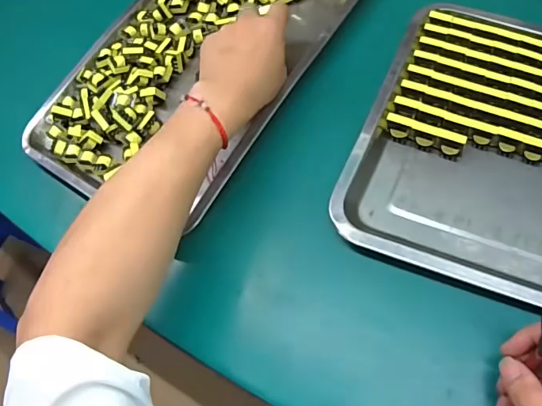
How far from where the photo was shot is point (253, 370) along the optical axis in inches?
14.39

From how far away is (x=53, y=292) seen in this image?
0.292 m

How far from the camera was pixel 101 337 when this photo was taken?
297 mm

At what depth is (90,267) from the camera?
0.300 meters

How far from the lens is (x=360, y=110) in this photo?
1.546ft

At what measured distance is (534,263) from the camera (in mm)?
348

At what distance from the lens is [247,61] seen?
0.414 m

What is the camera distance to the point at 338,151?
44.5cm

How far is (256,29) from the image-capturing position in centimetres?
42.9
